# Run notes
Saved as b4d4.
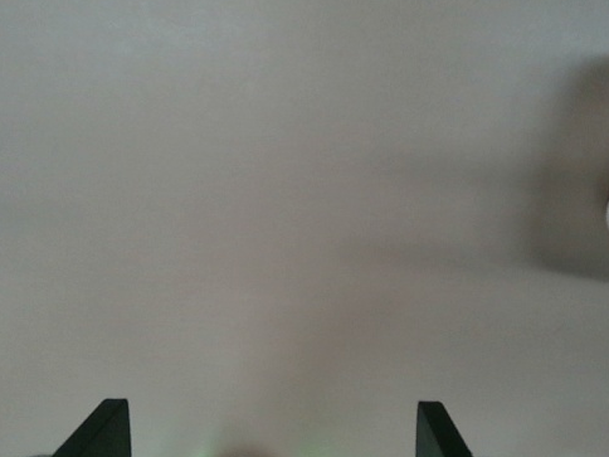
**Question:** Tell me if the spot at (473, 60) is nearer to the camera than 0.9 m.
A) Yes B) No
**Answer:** A

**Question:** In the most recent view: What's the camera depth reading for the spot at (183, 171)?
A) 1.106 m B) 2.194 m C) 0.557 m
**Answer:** C

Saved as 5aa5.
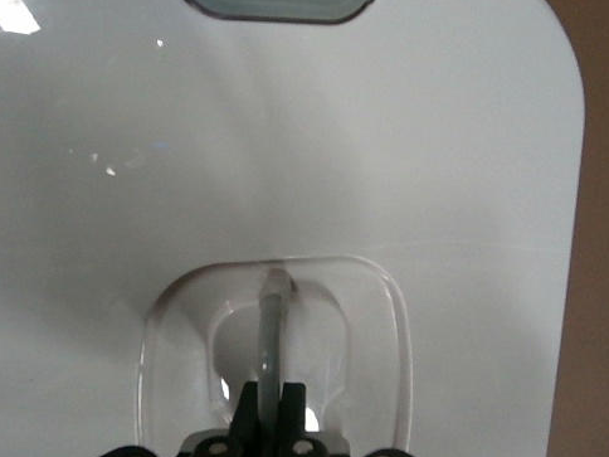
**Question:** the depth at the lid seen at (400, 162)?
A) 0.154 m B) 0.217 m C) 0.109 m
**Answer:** B

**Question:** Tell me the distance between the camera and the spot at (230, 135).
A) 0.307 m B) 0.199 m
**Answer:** B

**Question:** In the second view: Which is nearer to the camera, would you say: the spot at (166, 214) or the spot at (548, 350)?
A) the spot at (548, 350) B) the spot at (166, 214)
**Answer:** B

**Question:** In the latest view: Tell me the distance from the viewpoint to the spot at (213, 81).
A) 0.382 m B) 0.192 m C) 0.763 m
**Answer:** B

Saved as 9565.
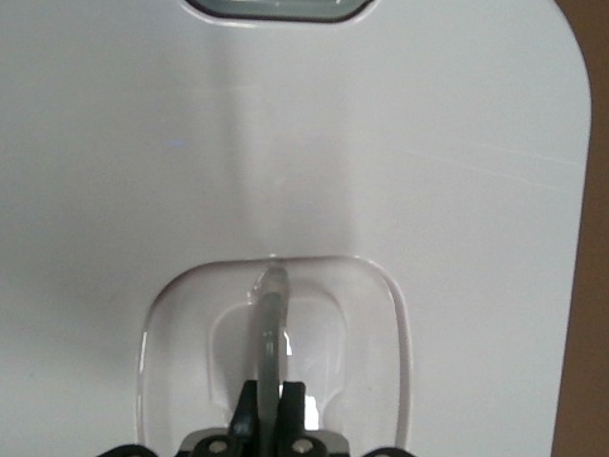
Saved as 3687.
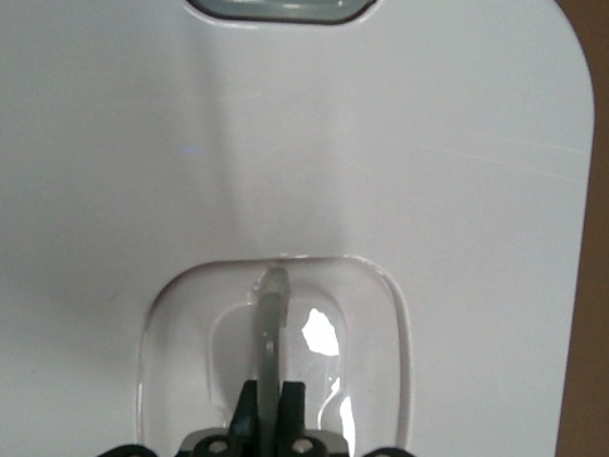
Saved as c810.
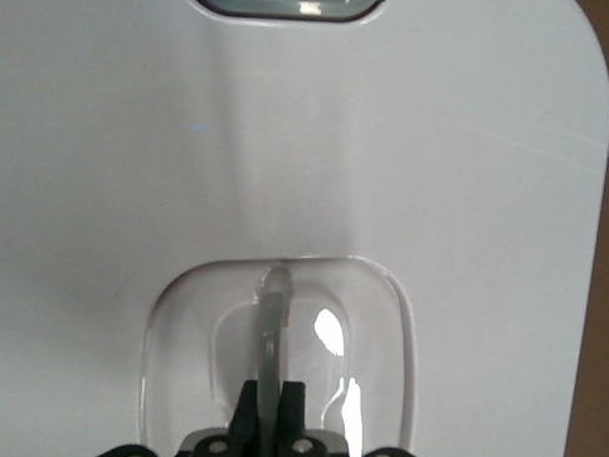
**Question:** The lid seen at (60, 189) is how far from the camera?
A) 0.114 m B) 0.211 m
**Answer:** B

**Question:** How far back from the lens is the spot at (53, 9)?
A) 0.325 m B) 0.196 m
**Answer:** B

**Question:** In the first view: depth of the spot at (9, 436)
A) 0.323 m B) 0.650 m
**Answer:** B

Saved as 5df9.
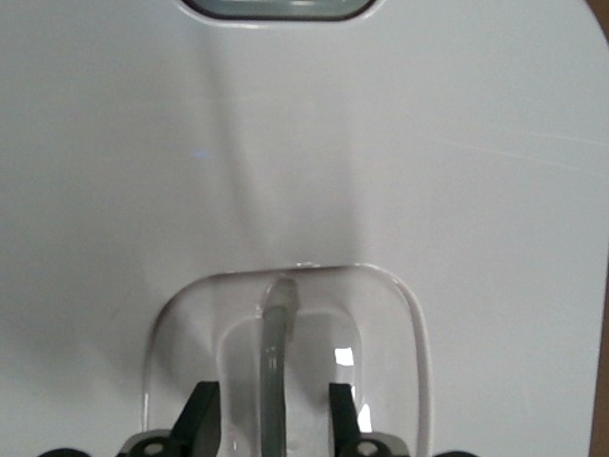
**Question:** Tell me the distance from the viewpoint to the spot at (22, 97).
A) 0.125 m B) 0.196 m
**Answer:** B

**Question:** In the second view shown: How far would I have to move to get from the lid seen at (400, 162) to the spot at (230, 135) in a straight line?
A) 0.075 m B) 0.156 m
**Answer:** A

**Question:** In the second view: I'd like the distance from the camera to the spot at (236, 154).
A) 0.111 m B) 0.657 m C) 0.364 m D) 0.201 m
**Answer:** D

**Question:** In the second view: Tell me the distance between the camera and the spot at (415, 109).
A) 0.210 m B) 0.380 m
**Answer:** A

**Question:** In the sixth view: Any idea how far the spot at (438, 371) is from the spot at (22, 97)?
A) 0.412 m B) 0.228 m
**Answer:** B

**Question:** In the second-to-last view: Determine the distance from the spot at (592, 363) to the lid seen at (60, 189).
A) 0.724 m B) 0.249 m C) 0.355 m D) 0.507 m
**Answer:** C

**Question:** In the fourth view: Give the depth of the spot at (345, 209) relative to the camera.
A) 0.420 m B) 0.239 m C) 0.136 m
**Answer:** B

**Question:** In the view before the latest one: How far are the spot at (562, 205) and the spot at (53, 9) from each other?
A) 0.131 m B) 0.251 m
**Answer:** B

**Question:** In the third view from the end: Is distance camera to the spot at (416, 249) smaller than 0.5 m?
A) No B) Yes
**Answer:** B

